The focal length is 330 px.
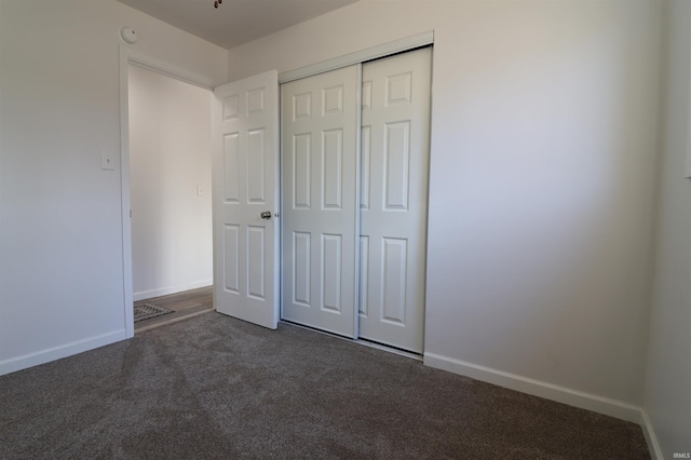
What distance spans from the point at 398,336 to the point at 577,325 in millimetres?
1040

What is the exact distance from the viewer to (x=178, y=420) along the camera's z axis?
152cm

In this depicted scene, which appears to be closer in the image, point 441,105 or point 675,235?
point 675,235

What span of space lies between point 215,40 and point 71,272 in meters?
2.15

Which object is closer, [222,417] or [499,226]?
[222,417]

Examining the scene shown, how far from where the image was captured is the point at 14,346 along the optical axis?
1.98m

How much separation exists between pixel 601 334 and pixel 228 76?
11.1ft

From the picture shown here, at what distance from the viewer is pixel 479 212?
188 cm

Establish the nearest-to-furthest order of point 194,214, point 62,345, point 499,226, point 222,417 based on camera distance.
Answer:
point 222,417
point 499,226
point 62,345
point 194,214

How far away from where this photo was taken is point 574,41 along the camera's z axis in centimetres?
160

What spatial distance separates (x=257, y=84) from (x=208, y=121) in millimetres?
1794

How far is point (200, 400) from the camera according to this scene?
168cm

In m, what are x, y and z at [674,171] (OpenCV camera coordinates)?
(1.26, -0.23, 1.28)

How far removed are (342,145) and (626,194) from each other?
1.65m

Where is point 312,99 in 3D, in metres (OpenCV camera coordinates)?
(-0.25, -1.00, 2.56)

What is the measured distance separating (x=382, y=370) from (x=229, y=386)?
88 centimetres

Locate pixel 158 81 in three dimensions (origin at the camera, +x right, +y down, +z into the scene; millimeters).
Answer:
(-1996, -1582, 3553)

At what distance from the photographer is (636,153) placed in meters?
1.50

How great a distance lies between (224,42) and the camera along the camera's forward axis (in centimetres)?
293

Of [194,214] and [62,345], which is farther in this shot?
[194,214]

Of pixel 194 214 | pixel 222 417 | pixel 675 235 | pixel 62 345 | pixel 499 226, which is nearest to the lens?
pixel 675 235

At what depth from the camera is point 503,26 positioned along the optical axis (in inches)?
69.6

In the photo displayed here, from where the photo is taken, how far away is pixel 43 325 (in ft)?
6.85
